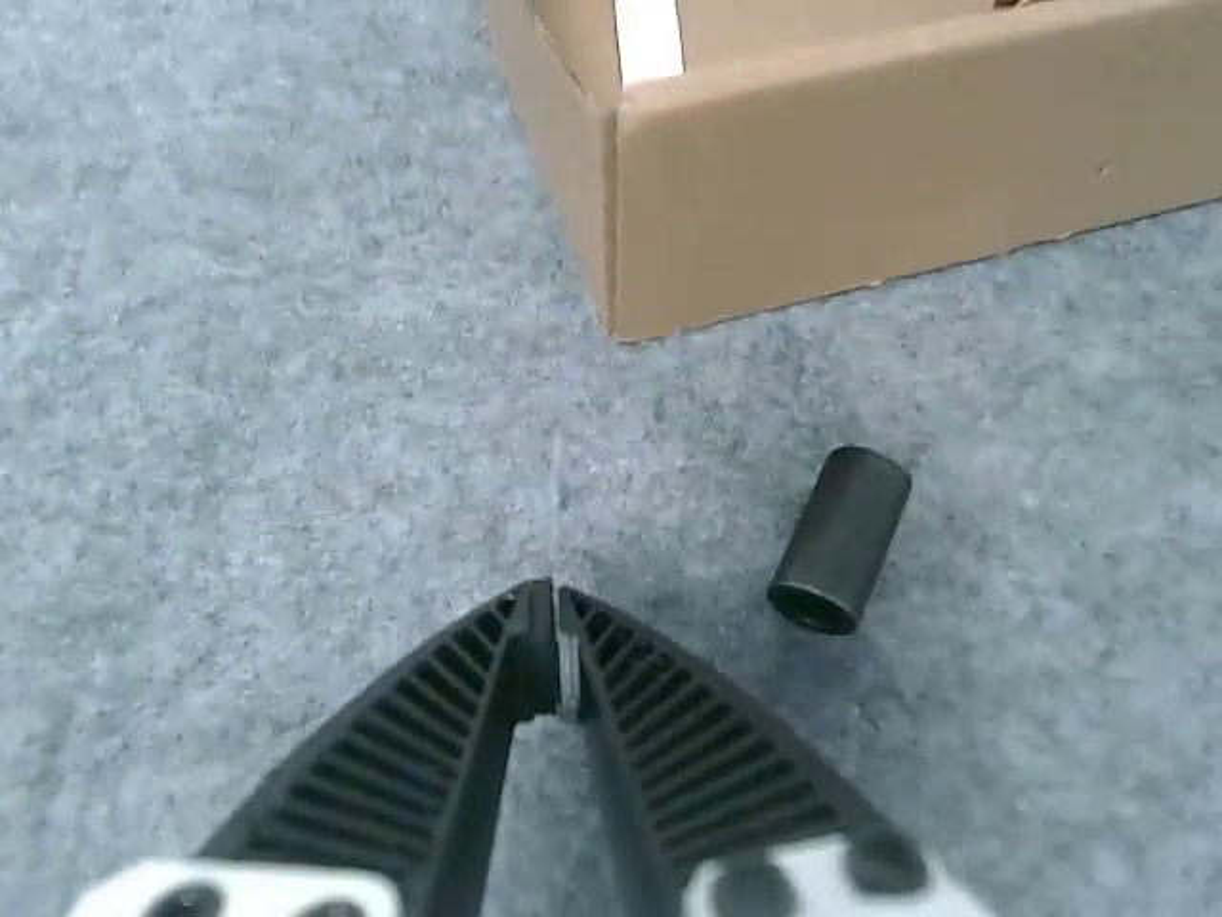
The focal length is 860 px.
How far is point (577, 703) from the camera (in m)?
0.118
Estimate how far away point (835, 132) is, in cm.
16.4
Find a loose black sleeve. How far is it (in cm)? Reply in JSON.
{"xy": [841, 539], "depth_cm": 16.4}
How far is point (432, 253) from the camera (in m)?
0.218
